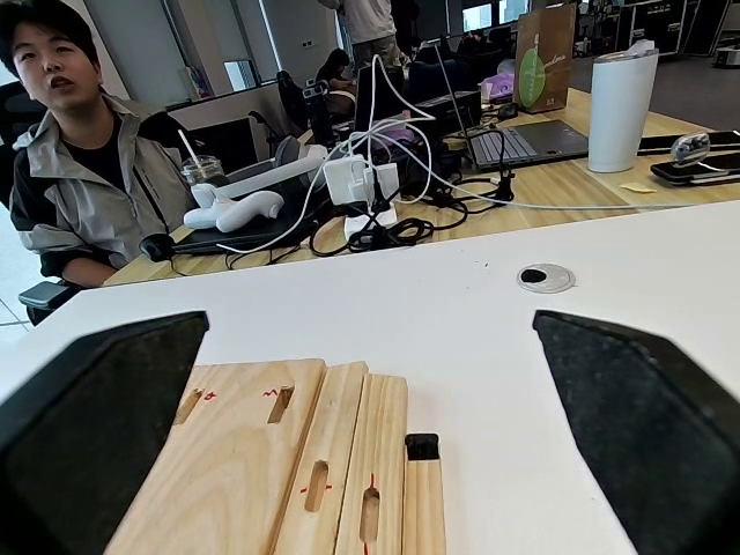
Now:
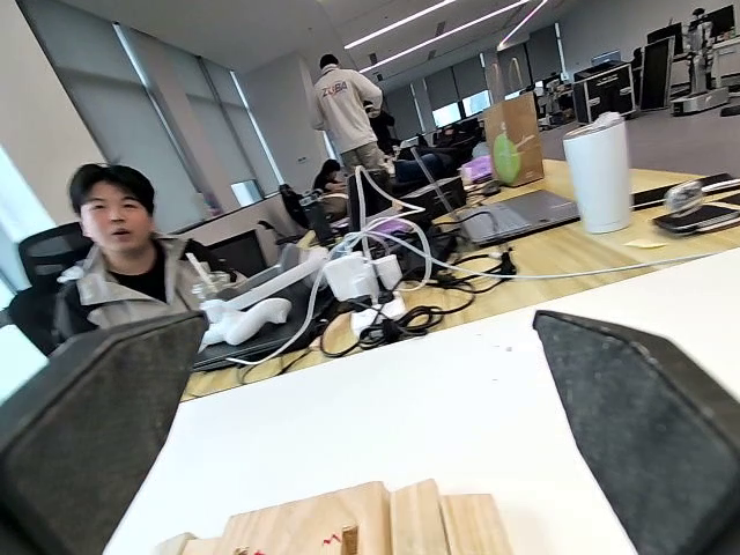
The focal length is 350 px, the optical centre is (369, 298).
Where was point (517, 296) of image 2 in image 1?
[505, 221]
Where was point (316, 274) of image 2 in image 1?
[313, 173]
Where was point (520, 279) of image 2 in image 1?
[513, 206]
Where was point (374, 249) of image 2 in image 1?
[376, 154]
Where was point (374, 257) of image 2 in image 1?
[375, 162]
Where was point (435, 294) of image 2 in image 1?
[429, 210]
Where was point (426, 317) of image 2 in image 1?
[416, 230]
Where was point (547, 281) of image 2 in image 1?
[537, 211]
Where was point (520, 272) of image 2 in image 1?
[515, 199]
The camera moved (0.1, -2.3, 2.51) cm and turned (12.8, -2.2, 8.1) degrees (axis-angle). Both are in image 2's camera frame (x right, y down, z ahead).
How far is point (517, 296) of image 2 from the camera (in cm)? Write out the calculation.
Same point in image 1: (505, 221)
Lens distortion: small
With the camera's turn undone = (505, 221) rotated by (-12.8, 2.2, -8.1) degrees = (510, 281)
Disparity in y = 281 - 296 = -15 px
Pixels from centre = 281 - 298 = -17 px
Depth = (focal length * move down - pixels from centre * move ahead) / disparity = (350 * (-2.3) - (-17) * 2.51) / (-15) = (-805 - (-42.67)) / (-15) = -762.33 / (-15) = 50.8 cm
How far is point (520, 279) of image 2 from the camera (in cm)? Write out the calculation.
Same point in image 1: (513, 206)
Lens distortion: small
With the camera's turn undone = (513, 206) rotated by (-12.8, 2.2, -8.1) degrees = (514, 266)
Disparity in y = 266 - 279 = -13 px
Pixels from centre = 266 - 298 = -32 px
Depth = (focal length * move down - pixels from centre * move ahead) / disparity = (350 * (-2.3) - (-32) * 2.51) / (-13) = (-805 - (-80.32)) / (-13) = -724.68 / (-13) = 55.7 cm
